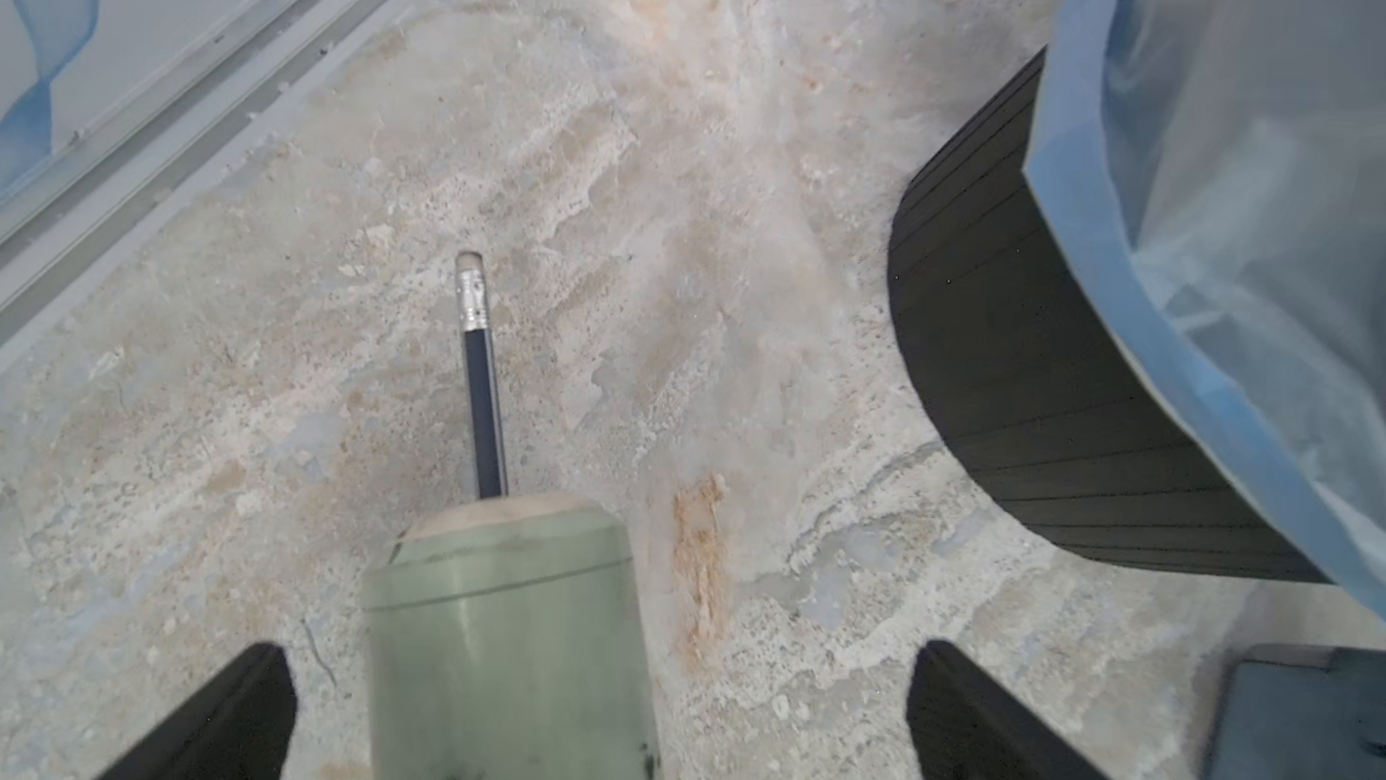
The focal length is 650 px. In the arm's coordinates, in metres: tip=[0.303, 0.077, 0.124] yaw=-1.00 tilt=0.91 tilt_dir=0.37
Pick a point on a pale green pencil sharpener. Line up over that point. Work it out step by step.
Pale green pencil sharpener: pixel (505, 670)
Spot straight below the gripper: (572, 653)
Offset right in the picture ≈ -0.012 m
Offset up in the picture ≈ -0.002 m
Picture right, in the arm's axes = (cos(yaw), sin(yaw)) = (cos(-1.00), sin(-1.00)) = (0.540, -0.841)
Picture up, in the arm's axes = (-sin(yaw), cos(yaw)) = (0.841, 0.540)
Move = offset right · picture right + offset up · picture up = -0.012 · (0.540, -0.841) + (-0.002) · (0.841, 0.540) = (-0.008, 0.009) m
New position = tip + move = (0.303, 0.077) + (-0.008, 0.009) = (0.295, 0.086) m
Length of the move = √((-0.008)² + 0.009²) = 0.012 m
Lined up before moving (within 0.02 m)? 0.012 < 0.02, so yes
